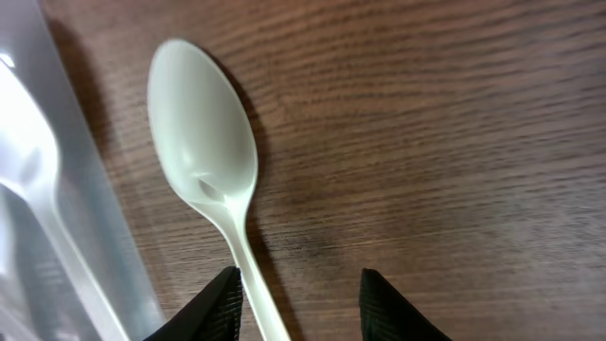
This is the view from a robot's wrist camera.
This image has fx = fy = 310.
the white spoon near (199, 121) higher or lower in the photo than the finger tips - Higher
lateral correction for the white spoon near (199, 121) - Left by 34 mm
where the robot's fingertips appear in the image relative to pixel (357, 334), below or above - Above
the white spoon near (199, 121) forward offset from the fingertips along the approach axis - 28 mm
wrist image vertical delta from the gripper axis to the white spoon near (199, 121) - Up by 43 mm
